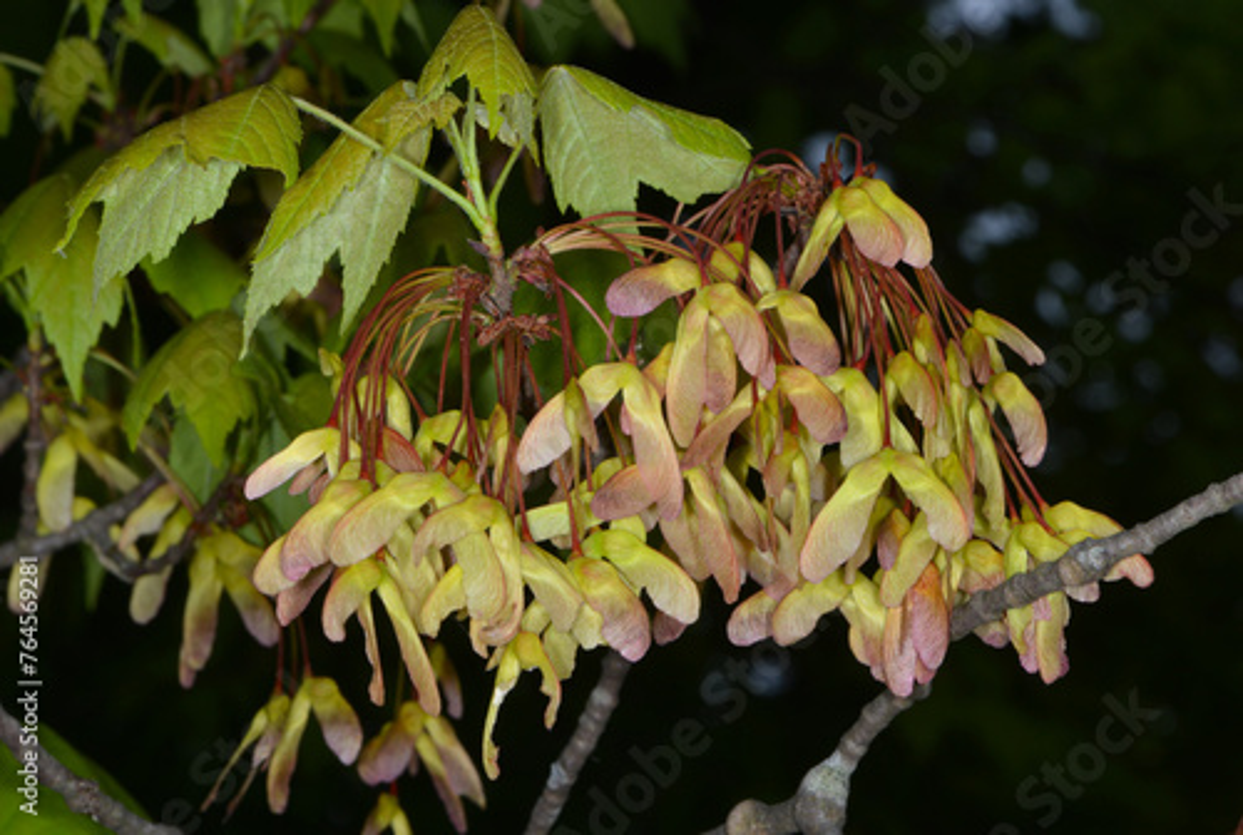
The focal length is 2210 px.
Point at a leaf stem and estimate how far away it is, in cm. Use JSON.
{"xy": [394, 160], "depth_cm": 37.4}
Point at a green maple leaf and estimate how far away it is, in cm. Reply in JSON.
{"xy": [346, 205], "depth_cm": 38.5}
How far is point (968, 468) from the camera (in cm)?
37.2
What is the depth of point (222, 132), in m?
0.373
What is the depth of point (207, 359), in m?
0.471
